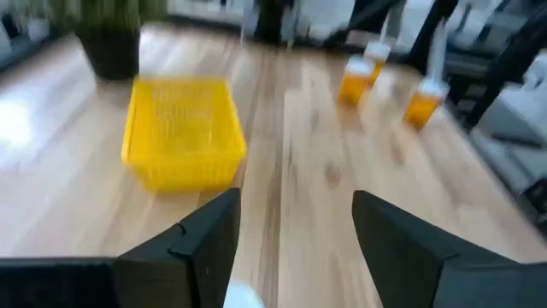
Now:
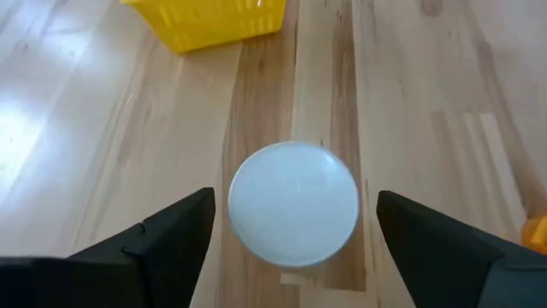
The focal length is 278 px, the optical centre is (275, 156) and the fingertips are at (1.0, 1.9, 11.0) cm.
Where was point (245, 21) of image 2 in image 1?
[206, 176]
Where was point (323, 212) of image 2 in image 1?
out of view
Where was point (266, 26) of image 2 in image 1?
[220, 180]
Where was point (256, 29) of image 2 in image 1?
[213, 181]
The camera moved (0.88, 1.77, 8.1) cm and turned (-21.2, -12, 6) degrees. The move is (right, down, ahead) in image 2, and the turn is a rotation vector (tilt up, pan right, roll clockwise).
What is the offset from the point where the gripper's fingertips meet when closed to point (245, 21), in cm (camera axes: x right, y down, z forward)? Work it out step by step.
Same point in image 1: (206, 176)
Lens distortion: small
Corrected for the turn = (206, 176) rotated by (21.2, 12, -6) degrees = (262, 76)
Parallax in y = 76 - 21 = 55 px
Pixels from centre = 76 - 156 = -80 px
Depth = (focal length * move down - pixels from centre * move ahead) / parallax = (278 * 1.77 - (-80) * 8.1) / 55 = (492.06 - (-648)) / 55 = 1140.06 / 55 = 20.7 cm
Right of the camera = (x - centre x) * depth / focal length = (245 - 275) * 20.7 / 278 = -2.2 cm
Down from the camera = (y - centre y) * depth / focal length = (21 - 156) * 20.7 / 278 = -10.1 cm
From the fingertips = (right, down, depth) - fingertips = (-2.2, -10.1, 20.7) - (1.0, 1.9, 11.0) = (-3.2, -12.0, 9.7) cm
Would the fingertips close on that exact spot? no
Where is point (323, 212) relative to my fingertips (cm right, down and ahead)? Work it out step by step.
Same point in image 1: out of view, so can't triangulate
Depth by eye ≈ 9.4 cm
Right of the camera = (x - centre x) * depth / focal length = (323 - 275) * 9.4 / 278 = 1.6 cm
Down from the camera = (y - centre y) * depth / focal length = (212 - 156) * 9.4 / 278 = 1.9 cm
From the fingertips = (right, down, depth) - fingertips = (1.6, 1.9, 9.4) - (1.0, 1.9, 11.0) = (0.6, 0.0, -1.6) cm
Would the fingertips close on that exact spot? yes
